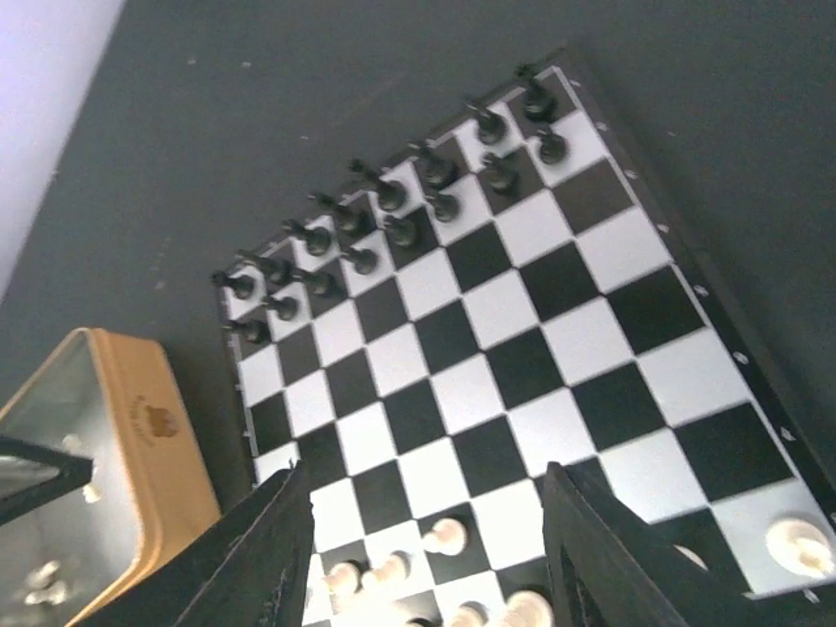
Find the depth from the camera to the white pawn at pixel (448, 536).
~9.3 inches
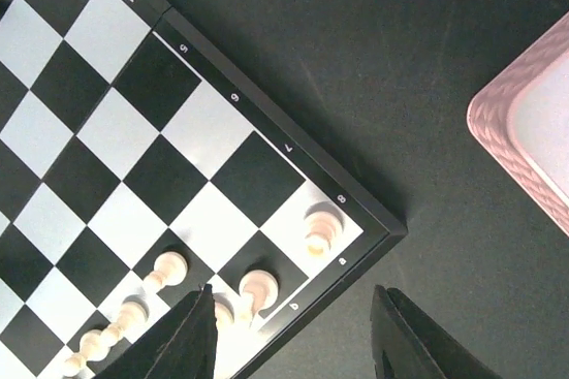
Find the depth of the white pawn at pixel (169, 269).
~7.4 inches
